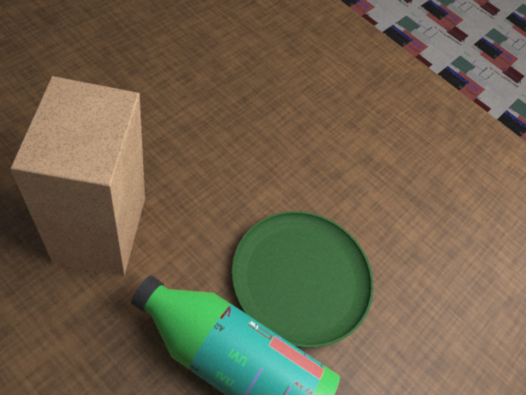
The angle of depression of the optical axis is 58 degrees.
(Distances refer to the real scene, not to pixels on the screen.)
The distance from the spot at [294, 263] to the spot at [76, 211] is 22.9 centimetres.
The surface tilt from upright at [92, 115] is 90 degrees.
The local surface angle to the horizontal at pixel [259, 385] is 34 degrees.
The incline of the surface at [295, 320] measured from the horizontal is 0 degrees.
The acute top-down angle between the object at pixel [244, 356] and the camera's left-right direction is 31 degrees.
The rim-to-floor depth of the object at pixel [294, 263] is 0.9 centimetres.
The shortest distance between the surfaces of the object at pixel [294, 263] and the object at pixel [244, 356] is 0.9 centimetres.
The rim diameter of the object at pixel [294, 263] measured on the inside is 14.0 centimetres.
